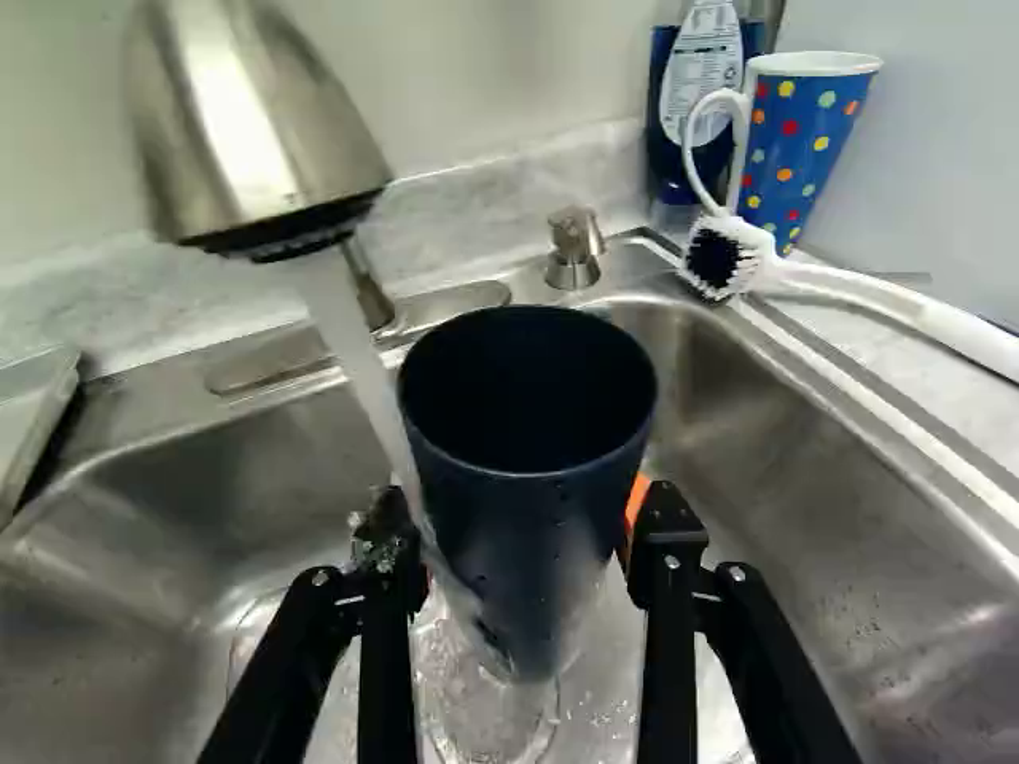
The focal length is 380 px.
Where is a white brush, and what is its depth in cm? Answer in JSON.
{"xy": [730, 261], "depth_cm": 28.5}
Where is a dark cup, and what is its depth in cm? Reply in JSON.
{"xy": [529, 398], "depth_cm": 14.4}
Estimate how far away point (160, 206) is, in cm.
7.2
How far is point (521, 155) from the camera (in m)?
0.360
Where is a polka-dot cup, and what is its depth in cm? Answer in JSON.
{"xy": [798, 104], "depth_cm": 25.6}
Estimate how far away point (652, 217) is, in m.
0.421
